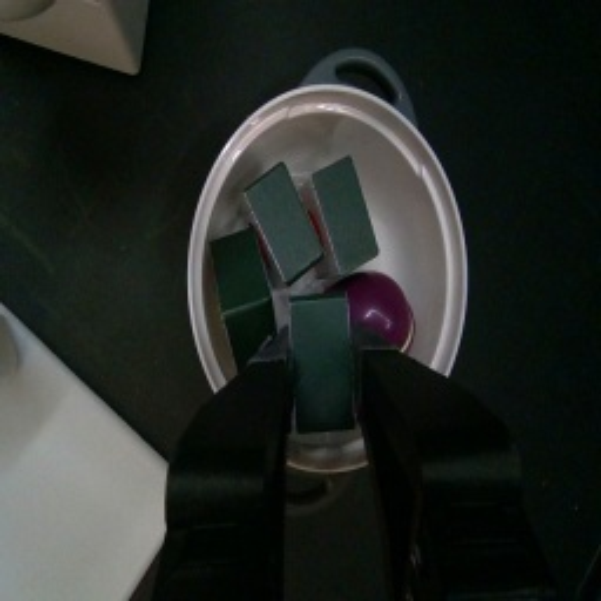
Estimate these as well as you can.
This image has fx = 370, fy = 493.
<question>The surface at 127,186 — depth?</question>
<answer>~0.183 m.</answer>
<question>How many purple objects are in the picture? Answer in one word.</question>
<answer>One</answer>
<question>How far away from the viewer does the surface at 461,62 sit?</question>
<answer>~0.223 m.</answer>
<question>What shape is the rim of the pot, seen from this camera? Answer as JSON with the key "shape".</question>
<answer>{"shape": "oval"}</answer>
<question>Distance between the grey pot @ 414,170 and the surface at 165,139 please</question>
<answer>~0.124 m.</answer>
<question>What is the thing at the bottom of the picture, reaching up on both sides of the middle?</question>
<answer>It is a black two-fingered gripper.</answer>
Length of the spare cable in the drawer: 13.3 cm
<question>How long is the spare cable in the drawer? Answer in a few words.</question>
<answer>13.3 cm</answer>
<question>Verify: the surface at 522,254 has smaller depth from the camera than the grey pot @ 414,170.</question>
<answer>No.</answer>
